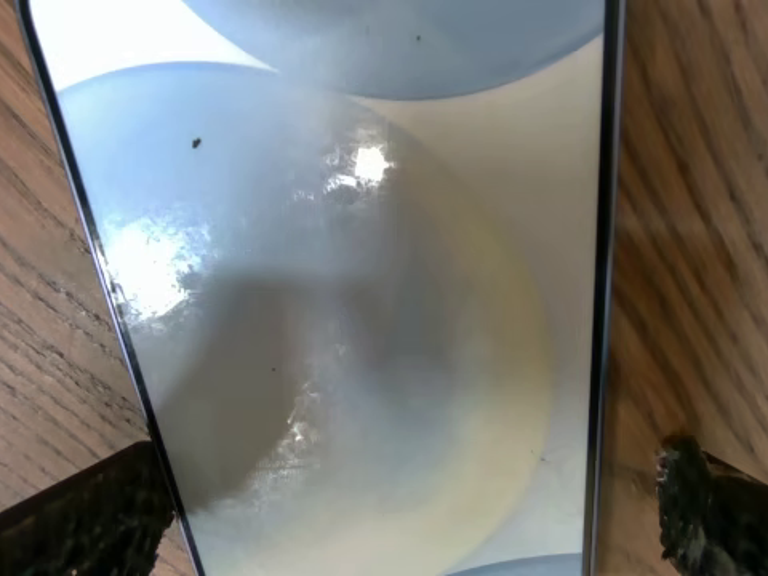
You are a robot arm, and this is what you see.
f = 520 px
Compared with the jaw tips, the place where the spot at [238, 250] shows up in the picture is higher.
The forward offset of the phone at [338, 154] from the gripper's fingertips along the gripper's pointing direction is 0.6 centimeters.
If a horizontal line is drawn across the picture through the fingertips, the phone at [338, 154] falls above it.
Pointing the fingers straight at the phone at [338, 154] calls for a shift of 1.2 centimeters left and 5.6 centimeters up.
